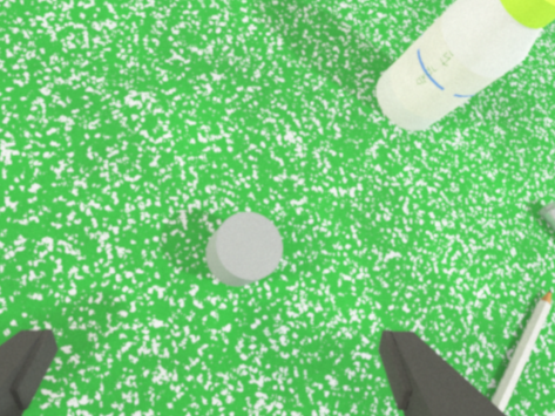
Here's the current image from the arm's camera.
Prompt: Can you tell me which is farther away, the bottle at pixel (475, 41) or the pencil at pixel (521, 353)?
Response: For the bottle at pixel (475, 41) versus the pencil at pixel (521, 353), the deeper object is the pencil.

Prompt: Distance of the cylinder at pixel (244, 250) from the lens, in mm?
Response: Looking through the camera, the cylinder at pixel (244, 250) is about 179 mm away.

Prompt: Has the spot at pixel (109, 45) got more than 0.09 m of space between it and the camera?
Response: yes

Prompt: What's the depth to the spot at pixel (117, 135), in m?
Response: The spot at pixel (117, 135) lies at roughly 0.197 m from the camera.

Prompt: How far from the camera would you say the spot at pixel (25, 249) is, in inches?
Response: The spot at pixel (25, 249) sits 6.6 in from the camera.

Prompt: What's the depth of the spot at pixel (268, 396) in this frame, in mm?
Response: The spot at pixel (268, 396) appears at a camera distance of 186 mm.

